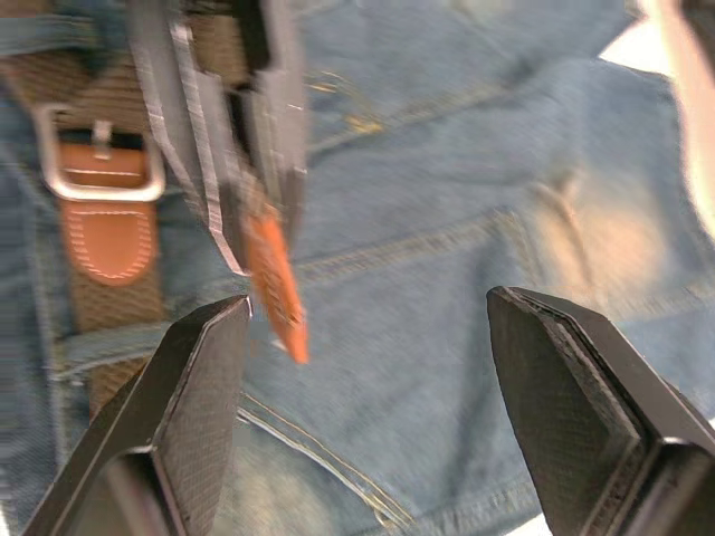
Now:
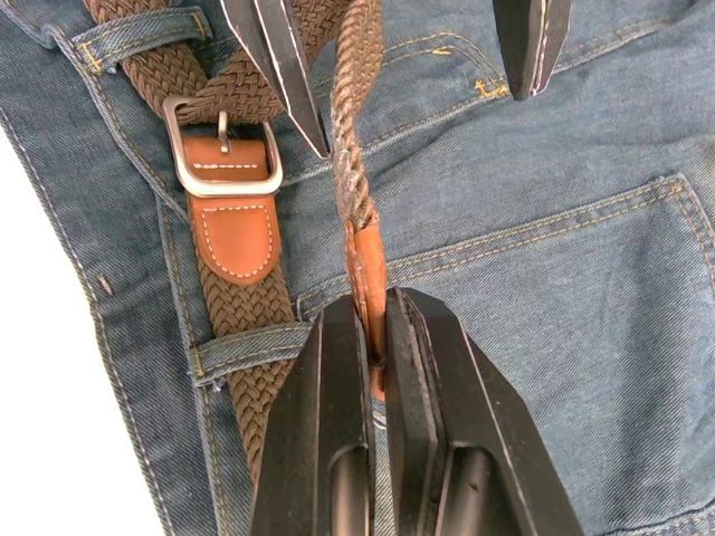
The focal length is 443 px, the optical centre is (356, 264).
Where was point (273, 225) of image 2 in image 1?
[150, 230]
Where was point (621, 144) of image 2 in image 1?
[469, 183]
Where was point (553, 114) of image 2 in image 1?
[415, 152]
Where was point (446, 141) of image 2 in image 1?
[321, 167]
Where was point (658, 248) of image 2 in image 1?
[495, 271]
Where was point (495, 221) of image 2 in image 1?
[361, 240]
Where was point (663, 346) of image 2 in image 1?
hidden
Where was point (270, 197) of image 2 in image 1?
[149, 204]
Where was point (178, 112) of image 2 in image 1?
[54, 118]
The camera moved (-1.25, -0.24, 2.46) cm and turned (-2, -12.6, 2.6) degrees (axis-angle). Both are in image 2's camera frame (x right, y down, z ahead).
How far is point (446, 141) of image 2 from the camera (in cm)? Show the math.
Same point in image 1: (321, 167)
Lens distortion: small
Corrected for the turn = (321, 167) rotated by (2, 12.6, -2.6) degrees = (414, 149)
Disparity in x = 414 - 446 = -32 px
Pixels from centre = 414 - 356 = 58 px
Depth = (focal length * move right - pixels from centre * move ahead) / disparity = (443 * (-1.25) - 58 * 2.46) / (-32) = (-553.75 - 142.68) / (-32) = -696.43 / (-32) = 21.8 cm
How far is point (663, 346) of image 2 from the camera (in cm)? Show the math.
Same point in image 1: hidden, so can't triangulate
Depth: about 21.1 cm
